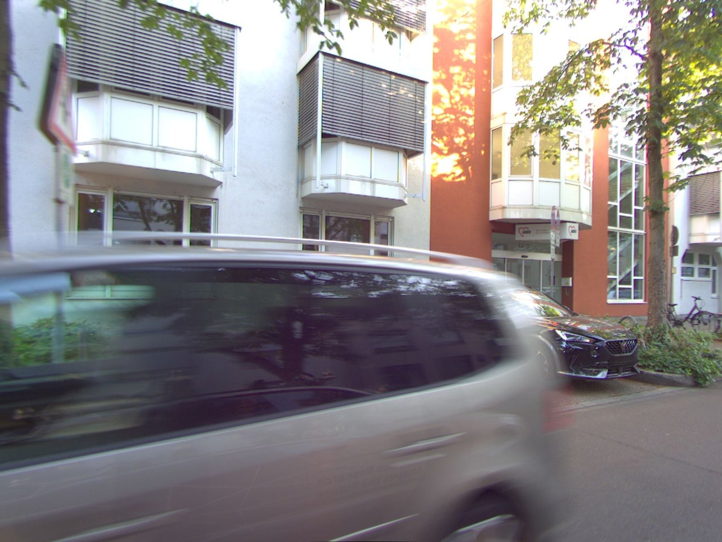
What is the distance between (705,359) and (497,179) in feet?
25.9

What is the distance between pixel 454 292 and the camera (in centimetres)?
210

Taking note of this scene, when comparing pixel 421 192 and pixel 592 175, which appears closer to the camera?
pixel 421 192

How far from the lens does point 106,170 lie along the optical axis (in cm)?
891

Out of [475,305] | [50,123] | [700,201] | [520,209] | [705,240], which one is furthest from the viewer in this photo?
[705,240]

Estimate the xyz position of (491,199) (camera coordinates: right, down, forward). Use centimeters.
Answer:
(418, -220, 1419)

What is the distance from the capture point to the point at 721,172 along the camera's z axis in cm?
1913

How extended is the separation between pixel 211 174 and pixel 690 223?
20801mm

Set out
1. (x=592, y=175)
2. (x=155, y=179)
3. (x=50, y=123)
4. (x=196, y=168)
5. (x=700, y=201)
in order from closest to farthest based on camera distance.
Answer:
(x=50, y=123) → (x=196, y=168) → (x=155, y=179) → (x=592, y=175) → (x=700, y=201)

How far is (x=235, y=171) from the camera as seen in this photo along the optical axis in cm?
1018

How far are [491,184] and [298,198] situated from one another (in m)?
6.66

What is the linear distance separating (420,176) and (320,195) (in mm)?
2526

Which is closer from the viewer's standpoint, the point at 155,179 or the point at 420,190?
the point at 155,179

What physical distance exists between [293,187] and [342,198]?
4.31ft

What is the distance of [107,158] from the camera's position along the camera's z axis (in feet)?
26.0

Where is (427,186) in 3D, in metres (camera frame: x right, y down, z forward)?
(1.93, -2.34, 12.84)

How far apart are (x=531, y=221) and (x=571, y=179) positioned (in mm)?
1717

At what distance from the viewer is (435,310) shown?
7.08ft

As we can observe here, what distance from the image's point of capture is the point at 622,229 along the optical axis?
18.2 meters

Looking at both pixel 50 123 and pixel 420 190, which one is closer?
pixel 50 123

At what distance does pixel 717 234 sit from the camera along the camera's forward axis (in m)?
19.1

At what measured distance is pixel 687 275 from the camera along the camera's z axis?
67.8 ft

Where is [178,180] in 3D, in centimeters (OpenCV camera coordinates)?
(-390, -185, 958)
